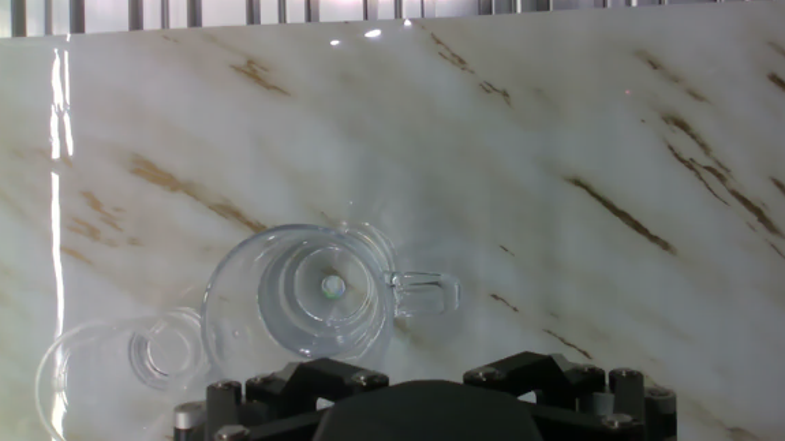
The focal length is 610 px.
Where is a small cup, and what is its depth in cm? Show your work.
Location: (310, 292)
Edge pixels: (202, 307), (457, 282)
Apparent size = sqrt((457 - 202)^2 + (307 - 282)^2) = 256 px
True size: about 17.6 cm
Depth = focal length * true size / apparent size = 610 * 17.6 / 256 = 41.9 cm
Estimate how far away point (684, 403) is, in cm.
42.8
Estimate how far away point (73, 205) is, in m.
0.42
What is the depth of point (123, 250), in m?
0.42
